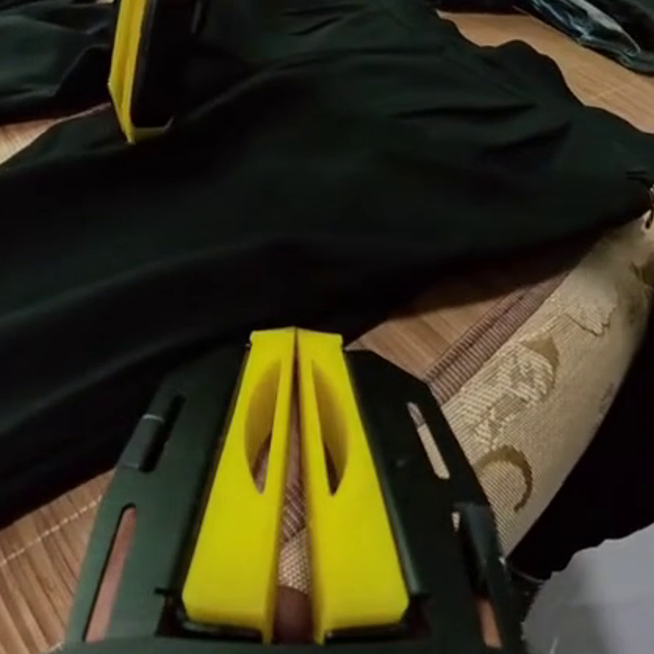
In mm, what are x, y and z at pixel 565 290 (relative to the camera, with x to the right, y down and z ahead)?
(182, -29, 311)

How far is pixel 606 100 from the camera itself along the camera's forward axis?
623mm

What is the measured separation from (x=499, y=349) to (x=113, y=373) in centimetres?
22.2

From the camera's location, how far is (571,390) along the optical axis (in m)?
0.279

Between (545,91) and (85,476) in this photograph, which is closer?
(85,476)

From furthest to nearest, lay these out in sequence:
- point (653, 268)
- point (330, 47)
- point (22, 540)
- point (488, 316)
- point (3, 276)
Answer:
1. point (330, 47)
2. point (653, 268)
3. point (488, 316)
4. point (3, 276)
5. point (22, 540)

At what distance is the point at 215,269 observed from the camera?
231 millimetres

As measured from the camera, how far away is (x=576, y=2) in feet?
2.740

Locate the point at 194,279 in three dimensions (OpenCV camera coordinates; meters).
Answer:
(-0.070, -0.026, 0.226)

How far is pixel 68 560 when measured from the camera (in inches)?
6.18

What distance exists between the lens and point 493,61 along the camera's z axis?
53.1 centimetres

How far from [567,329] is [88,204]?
0.340 m

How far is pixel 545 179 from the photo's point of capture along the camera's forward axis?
0.365 meters

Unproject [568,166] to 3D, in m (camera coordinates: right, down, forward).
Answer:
(0.238, -0.158, 0.386)

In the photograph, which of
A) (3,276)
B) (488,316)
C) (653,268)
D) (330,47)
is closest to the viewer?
(3,276)

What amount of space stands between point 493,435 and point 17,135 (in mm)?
483

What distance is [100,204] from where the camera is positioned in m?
0.262

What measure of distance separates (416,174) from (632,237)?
24.3 centimetres

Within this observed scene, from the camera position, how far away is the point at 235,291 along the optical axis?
9.21 inches

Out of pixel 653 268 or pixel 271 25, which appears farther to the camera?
pixel 271 25

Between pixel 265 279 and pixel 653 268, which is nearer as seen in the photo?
pixel 265 279

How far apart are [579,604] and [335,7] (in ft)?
4.563

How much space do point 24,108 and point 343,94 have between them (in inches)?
12.75
